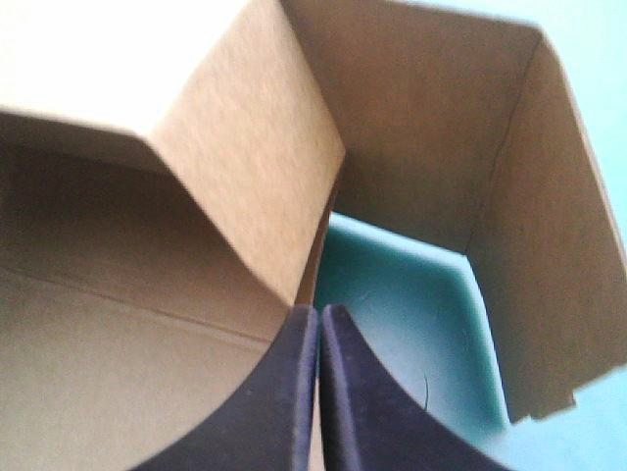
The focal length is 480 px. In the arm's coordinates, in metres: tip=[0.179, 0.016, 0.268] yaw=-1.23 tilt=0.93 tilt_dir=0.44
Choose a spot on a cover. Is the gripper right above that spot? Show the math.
Cover: at (413, 177)
Going straight down, the gripper lands at: (354, 443)
Gap right in the picture ≈ 0.042 m
Gap up in the picture ≈ 0.124 m
Picture right, in the arm's axes = (cos(yaw), sin(yaw)) = (cos(-1.23), sin(-1.23)) = (0.334, -0.942)
Picture up, in the arm's axes = (-sin(yaw), cos(yaw)) = (0.942, 0.334)
Move = gap right * picture right + gap up * picture up = 0.042 * (0.334, -0.942) + 0.124 * (0.942, 0.334) = (0.131, 0.002) m
Target = tip + move = (0.179, 0.016) + (0.131, 0.002) = (0.310, 0.018) m
Distance to move = sqrt(0.131^2 + 0.002^2) = 0.131 m
Lined up (within 0.02 m)? 0.131 >= 0.02, so no
